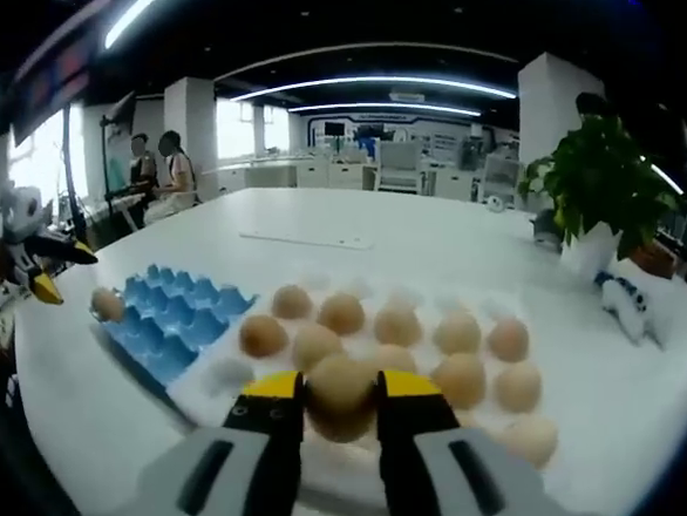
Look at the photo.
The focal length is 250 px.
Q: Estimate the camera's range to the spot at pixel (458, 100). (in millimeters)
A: The spot at pixel (458, 100) sits about 4905mm away.
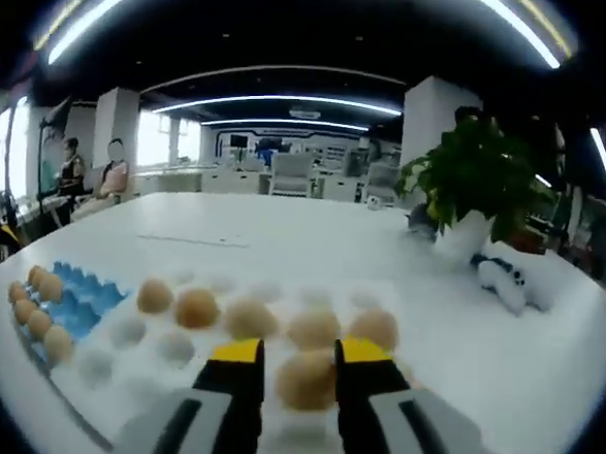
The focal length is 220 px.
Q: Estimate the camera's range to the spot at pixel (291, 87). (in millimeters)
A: The spot at pixel (291, 87) sits about 3860mm away.
